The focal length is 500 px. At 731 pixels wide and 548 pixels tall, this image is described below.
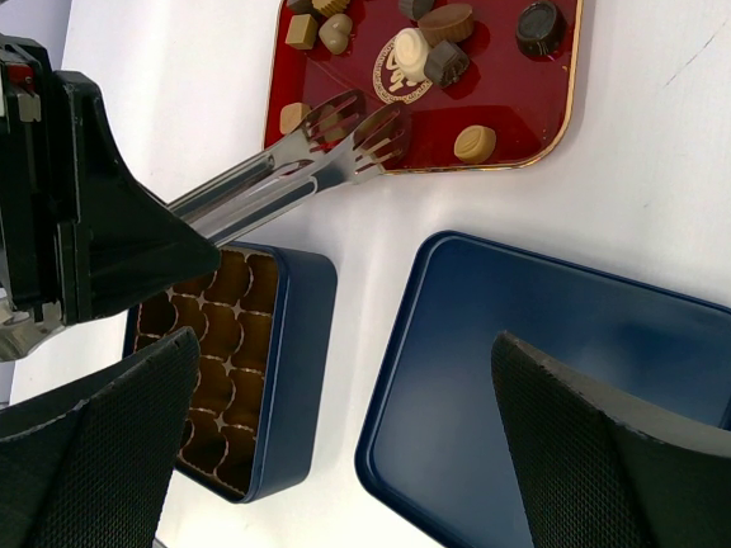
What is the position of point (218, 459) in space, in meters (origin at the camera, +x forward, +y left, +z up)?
(0.369, 0.111, -0.141)

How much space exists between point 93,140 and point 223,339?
22.3cm

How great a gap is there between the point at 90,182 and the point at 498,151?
22.7cm

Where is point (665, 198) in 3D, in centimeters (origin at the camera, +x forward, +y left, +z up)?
(26.0, -15.5, 3.9)

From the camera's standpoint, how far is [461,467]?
0.31 metres

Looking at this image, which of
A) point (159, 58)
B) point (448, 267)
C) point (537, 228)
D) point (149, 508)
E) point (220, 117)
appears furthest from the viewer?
point (159, 58)

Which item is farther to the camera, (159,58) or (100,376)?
(159,58)

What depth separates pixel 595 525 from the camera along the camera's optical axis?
0.279ft

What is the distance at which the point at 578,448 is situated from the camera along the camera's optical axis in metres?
0.09

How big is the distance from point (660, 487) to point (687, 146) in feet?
0.80

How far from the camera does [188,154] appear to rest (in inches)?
19.58

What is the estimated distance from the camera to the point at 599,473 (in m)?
0.08

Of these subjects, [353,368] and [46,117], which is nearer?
[46,117]

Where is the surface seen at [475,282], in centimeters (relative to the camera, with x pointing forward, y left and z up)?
(31.3, -6.9, -0.5)

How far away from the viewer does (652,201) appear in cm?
26.3

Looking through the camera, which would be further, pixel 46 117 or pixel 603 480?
pixel 46 117

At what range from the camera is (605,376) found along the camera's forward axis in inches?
10.52

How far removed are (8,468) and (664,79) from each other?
0.32 metres

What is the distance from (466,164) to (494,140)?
2.2cm

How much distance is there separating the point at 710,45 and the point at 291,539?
0.42m

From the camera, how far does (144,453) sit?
10.7 cm

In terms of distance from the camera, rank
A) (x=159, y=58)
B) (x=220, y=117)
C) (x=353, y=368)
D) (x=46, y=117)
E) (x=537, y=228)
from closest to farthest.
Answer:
(x=46, y=117), (x=537, y=228), (x=353, y=368), (x=220, y=117), (x=159, y=58)

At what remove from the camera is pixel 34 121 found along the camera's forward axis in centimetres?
17.1
